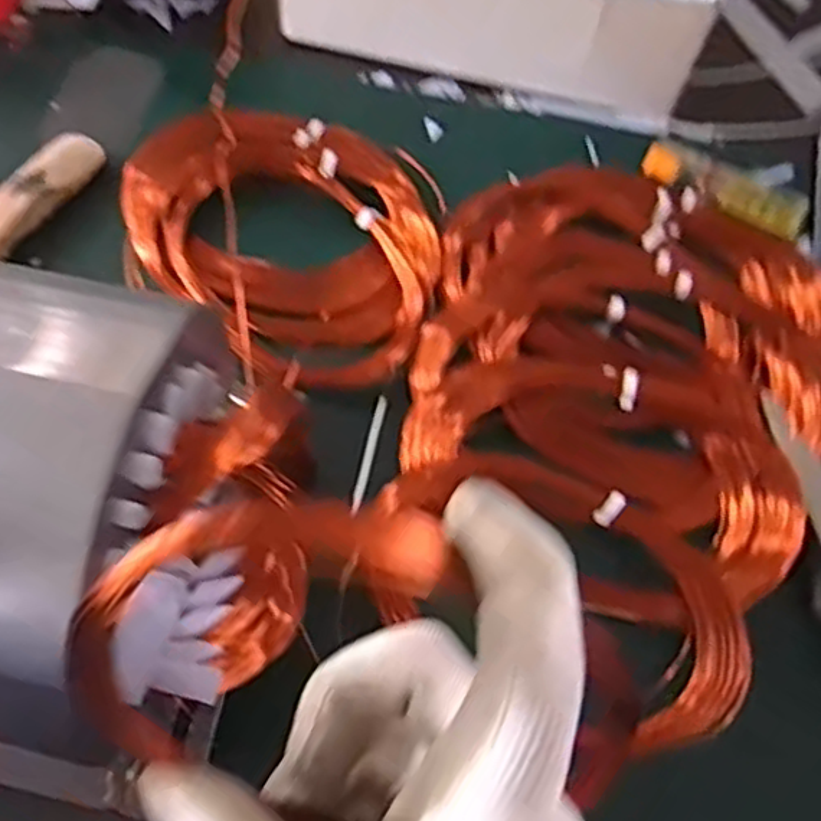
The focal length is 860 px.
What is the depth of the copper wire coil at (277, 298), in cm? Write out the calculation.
Edges: (128, 248), (441, 248)
Real size ≈ 16.9 cm
Size in the image = 441 - 128 = 313 px
Depth = focal length × real size / size in the image = 860 × 16.9 / 313 = 46.4 cm
